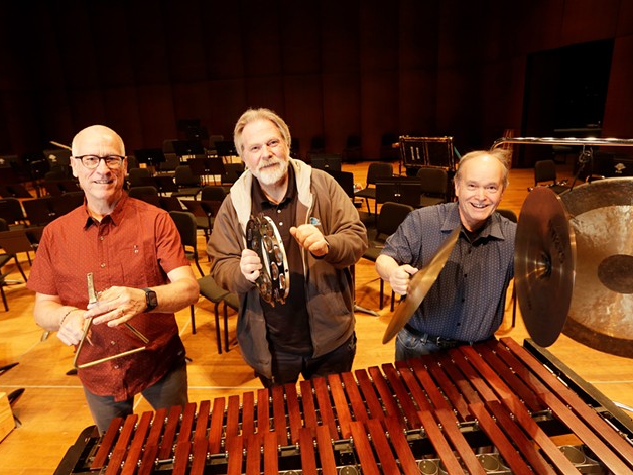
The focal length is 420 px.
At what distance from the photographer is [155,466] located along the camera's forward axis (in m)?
1.51

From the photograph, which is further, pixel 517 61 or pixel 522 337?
pixel 517 61

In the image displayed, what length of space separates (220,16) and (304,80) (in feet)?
11.4

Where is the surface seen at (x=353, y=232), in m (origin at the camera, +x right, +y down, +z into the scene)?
(0.18, -0.02, 2.06)

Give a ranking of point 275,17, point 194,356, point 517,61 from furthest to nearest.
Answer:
point 275,17 → point 517,61 → point 194,356

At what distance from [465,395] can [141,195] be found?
5.36 meters

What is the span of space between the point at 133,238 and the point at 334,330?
103 cm

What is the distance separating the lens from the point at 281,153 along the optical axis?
194 cm

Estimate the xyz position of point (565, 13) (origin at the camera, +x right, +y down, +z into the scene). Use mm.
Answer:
(5978, -5363, 10051)

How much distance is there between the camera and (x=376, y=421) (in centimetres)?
157

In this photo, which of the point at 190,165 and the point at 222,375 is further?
the point at 190,165

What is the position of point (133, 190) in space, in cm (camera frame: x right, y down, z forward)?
(-267, -69, 604)

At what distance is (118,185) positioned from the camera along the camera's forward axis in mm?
1823

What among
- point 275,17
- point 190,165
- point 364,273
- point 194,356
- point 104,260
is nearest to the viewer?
point 104,260

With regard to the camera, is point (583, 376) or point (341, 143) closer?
point (583, 376)

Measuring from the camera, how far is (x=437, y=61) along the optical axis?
1360 centimetres

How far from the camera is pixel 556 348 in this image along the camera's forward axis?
3674 mm

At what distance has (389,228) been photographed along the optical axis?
4.74m

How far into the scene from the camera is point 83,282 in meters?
1.82

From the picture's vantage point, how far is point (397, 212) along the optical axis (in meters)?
4.61

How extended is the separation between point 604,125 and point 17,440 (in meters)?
11.9

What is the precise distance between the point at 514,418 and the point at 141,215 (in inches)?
69.5

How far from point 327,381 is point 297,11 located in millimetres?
14388
